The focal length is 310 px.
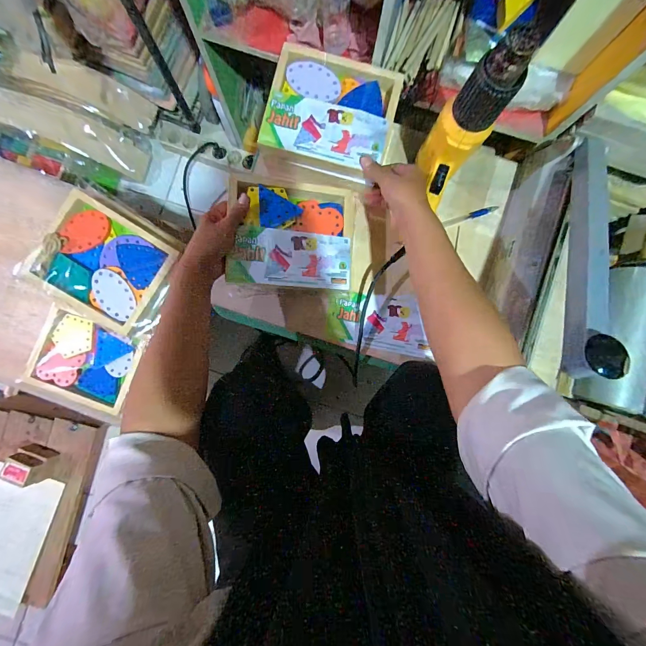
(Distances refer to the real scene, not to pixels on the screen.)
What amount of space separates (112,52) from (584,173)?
0.955m

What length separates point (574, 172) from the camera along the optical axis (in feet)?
1.471

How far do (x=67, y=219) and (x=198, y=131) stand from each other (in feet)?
1.704

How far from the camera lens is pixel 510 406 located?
258 millimetres

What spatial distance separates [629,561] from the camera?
0.541 ft

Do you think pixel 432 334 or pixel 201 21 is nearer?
pixel 432 334

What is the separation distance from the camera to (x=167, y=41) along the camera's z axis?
28.69 inches

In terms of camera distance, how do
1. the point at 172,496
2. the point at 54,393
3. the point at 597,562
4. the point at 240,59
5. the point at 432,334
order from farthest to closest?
1. the point at 240,59
2. the point at 54,393
3. the point at 432,334
4. the point at 172,496
5. the point at 597,562

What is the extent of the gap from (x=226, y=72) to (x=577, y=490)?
2.686 ft

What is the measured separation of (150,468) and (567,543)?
11.96 inches

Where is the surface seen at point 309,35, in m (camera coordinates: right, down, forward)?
(-0.021, -0.451, 0.491)

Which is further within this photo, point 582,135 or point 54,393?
point 54,393

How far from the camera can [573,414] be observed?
0.246 metres

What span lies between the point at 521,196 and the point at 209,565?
0.637 meters

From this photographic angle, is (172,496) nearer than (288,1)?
Yes

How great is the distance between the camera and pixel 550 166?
480mm

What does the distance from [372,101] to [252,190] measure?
0.226m

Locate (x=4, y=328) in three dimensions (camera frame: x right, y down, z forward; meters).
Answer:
(-0.612, 0.011, 0.600)

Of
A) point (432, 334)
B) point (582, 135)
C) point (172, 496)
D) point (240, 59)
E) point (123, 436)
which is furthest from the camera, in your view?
point (240, 59)

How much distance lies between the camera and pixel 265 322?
21.11 inches

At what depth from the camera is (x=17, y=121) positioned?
72.4cm

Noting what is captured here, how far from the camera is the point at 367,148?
1.490ft

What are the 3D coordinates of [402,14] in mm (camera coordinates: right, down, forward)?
(124, -481, 488)
